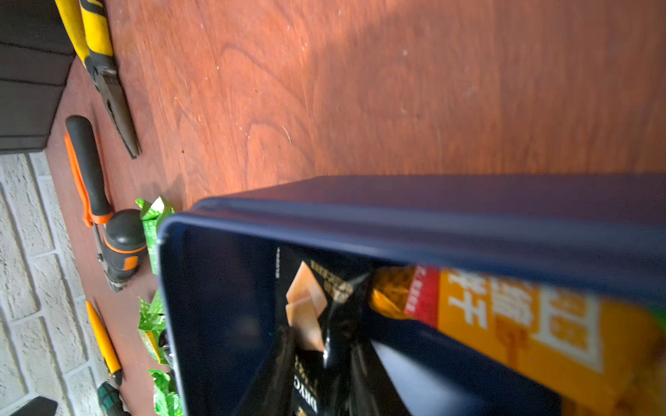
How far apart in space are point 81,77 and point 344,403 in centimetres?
37.0

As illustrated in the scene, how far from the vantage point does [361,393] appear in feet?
0.227

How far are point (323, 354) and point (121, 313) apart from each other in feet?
1.338

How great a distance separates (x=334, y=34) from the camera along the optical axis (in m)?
0.086

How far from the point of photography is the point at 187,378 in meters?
0.072

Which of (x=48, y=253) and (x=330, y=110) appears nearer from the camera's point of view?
(x=330, y=110)

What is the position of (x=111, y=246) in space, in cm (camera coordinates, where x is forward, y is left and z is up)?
(18.4, 17.7, -2.9)

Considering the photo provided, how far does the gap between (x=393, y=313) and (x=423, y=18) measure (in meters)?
0.082

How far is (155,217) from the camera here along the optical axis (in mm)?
167

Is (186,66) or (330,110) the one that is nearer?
(330,110)

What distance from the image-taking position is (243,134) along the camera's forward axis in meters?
0.122

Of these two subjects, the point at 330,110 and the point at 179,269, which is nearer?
the point at 179,269

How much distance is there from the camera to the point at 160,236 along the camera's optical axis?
61mm

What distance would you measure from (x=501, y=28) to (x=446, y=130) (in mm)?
25

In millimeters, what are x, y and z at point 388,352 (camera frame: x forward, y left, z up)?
(91, -21, -50)

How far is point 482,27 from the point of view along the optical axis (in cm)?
6.4

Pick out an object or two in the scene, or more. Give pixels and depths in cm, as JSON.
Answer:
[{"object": "black cookie packet", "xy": [306, 394], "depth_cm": 8.1}]

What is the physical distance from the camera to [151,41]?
0.501 ft
